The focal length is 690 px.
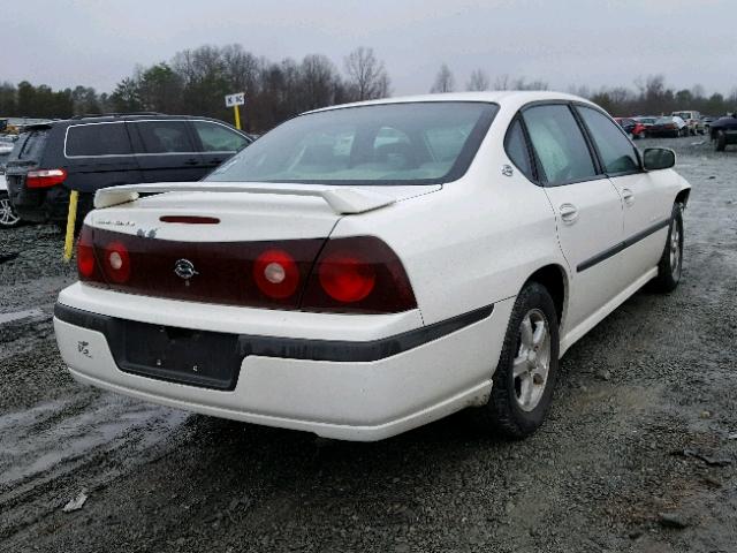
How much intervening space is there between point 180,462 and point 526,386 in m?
1.52

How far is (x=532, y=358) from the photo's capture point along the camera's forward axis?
2984mm

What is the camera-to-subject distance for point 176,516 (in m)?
2.49

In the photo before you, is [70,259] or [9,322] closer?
[9,322]

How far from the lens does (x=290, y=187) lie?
8.28ft

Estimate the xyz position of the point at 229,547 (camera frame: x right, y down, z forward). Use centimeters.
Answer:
(-46, 90, 229)

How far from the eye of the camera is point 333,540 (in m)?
2.31

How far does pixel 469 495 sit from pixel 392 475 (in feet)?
1.09

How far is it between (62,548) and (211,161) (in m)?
7.83

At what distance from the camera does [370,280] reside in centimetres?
216

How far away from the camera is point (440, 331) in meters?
2.29

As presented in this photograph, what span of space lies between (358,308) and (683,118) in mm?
55347

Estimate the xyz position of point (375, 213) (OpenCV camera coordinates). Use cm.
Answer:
(2, -21, 225)

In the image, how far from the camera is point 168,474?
281 centimetres

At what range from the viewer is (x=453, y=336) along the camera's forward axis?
2.35 metres

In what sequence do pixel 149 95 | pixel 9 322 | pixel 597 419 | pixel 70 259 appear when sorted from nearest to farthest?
pixel 597 419 → pixel 9 322 → pixel 70 259 → pixel 149 95

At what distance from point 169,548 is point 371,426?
2.66 ft

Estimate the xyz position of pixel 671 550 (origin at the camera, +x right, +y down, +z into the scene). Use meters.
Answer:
(0.96, 0.87, 2.17)

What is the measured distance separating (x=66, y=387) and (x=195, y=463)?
1.34m

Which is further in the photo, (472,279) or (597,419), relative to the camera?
(597,419)

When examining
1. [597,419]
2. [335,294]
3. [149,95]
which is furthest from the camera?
[149,95]

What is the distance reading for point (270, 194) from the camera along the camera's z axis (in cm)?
243

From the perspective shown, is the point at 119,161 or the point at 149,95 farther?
the point at 149,95
